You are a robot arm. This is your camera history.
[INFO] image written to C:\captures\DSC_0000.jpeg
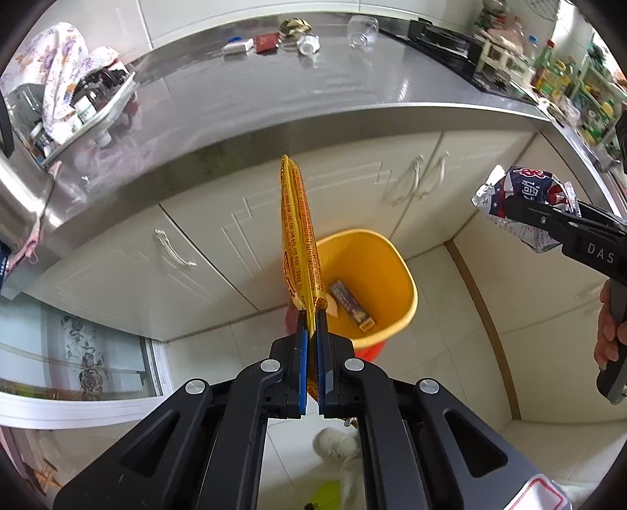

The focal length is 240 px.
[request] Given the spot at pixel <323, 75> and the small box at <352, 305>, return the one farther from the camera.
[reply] The small box at <352, 305>.
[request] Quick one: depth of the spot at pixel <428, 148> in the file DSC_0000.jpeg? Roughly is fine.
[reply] Roughly 13in.
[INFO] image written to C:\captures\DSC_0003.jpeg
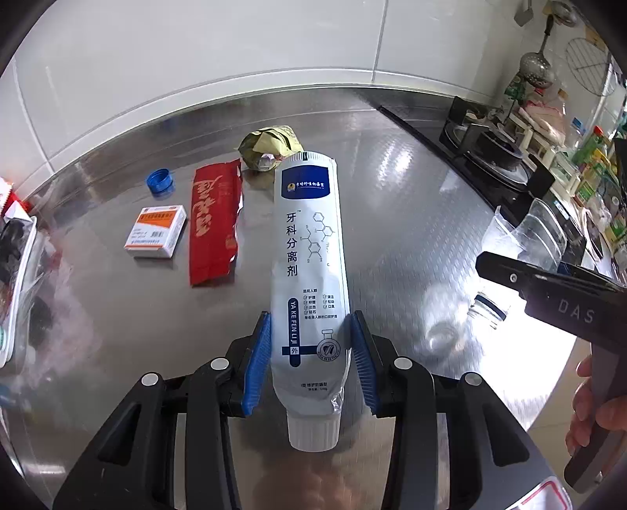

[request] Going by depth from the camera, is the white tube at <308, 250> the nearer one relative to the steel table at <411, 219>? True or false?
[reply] True.
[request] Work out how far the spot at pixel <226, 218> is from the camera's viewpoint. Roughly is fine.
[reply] Roughly 7in.
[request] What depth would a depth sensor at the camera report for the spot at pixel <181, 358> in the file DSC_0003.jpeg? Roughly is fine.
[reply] Roughly 6in.
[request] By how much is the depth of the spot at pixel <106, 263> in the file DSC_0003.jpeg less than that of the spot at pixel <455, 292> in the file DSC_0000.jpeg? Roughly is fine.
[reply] 28in.
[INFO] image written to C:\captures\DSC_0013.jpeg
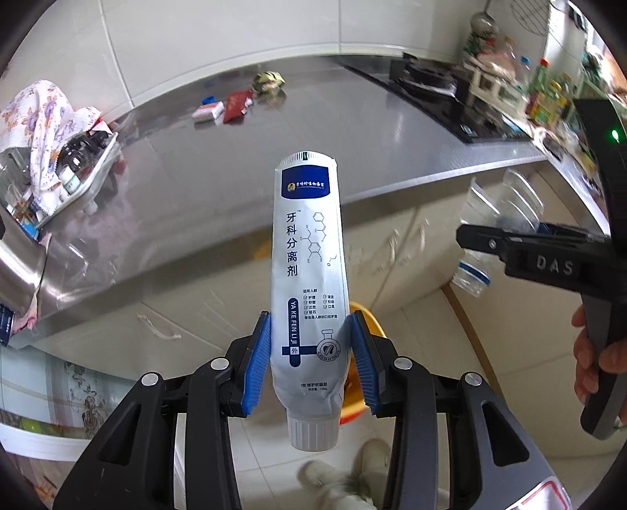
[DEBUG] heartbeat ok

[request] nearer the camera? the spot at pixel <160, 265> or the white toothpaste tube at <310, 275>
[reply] The white toothpaste tube at <310, 275>.
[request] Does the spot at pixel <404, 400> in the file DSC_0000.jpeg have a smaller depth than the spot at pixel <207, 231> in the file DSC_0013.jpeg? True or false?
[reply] True.
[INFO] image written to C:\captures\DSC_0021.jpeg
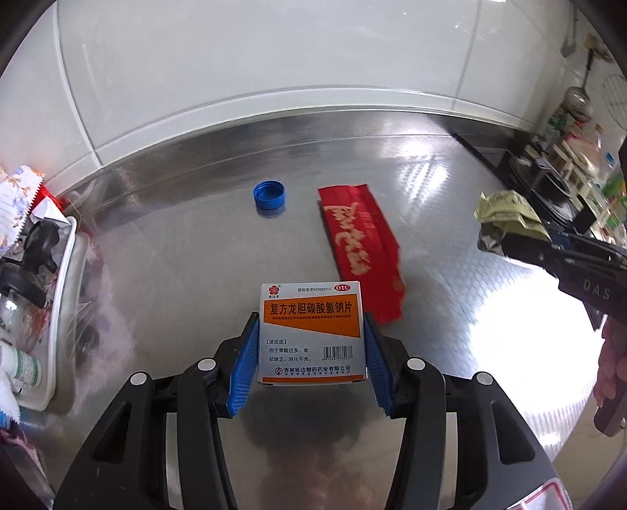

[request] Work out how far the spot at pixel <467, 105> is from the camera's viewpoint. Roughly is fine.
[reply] Roughly 13in.
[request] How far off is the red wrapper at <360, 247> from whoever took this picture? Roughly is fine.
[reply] Roughly 7in.
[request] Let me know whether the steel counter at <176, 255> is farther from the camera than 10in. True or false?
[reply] False.
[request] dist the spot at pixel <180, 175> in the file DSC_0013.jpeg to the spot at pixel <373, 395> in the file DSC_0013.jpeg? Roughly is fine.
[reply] Roughly 13in.
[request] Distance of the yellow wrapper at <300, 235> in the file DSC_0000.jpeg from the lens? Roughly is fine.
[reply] Roughly 5in.
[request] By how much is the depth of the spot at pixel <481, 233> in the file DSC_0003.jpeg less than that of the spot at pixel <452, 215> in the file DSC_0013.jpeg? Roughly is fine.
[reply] 6in.
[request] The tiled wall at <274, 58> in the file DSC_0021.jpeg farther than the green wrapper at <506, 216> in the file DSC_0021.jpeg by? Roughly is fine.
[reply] Roughly 3in.
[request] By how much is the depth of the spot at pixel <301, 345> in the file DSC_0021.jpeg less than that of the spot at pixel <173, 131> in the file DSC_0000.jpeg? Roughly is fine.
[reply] 4in.
